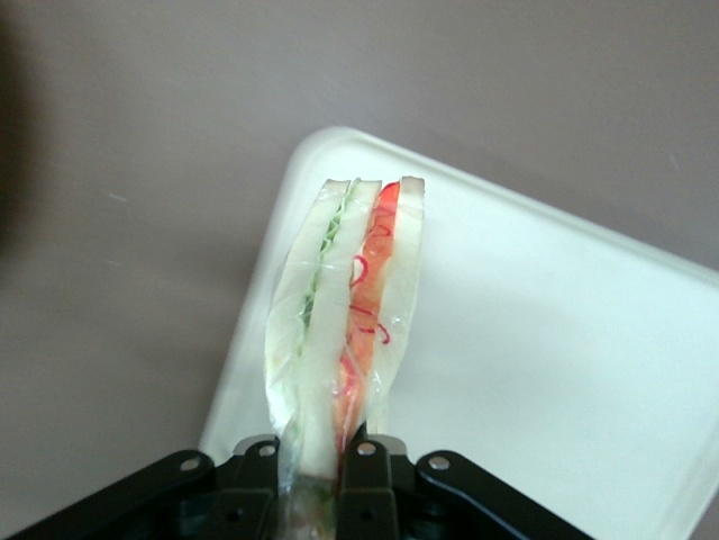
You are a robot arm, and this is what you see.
The camera sees the sandwich at (349, 304) at a depth of 144 mm.
The additional distance from the camera to the surface at (570, 428), beyond the surface at (71, 138), is 55 mm.
Of the surface at (381, 459) and the surface at (677, 371), the one farther from the camera is the surface at (677, 371).
The surface at (69, 132) sits 270 mm from the camera.
Looking through the camera, the surface at (586, 140) is about 286 mm away.
